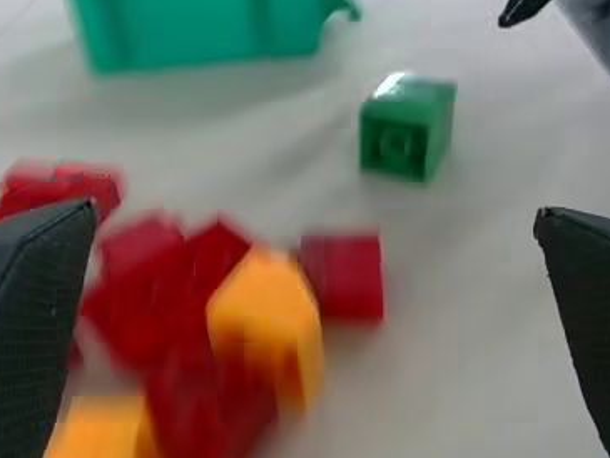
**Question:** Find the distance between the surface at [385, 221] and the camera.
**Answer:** Approx. 25.8 centimetres.

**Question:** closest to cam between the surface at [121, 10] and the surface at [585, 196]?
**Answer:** The surface at [585, 196].

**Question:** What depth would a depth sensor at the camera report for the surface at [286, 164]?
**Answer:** Approx. 29.8 centimetres.

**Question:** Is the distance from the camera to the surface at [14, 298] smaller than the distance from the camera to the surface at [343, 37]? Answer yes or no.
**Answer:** Yes.

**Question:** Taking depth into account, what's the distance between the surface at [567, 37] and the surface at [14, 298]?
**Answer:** Approx. 36.5 centimetres.

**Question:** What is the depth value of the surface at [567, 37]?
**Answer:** Approx. 36.7 centimetres.

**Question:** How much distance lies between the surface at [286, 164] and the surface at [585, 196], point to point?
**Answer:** Approx. 12.5 centimetres.

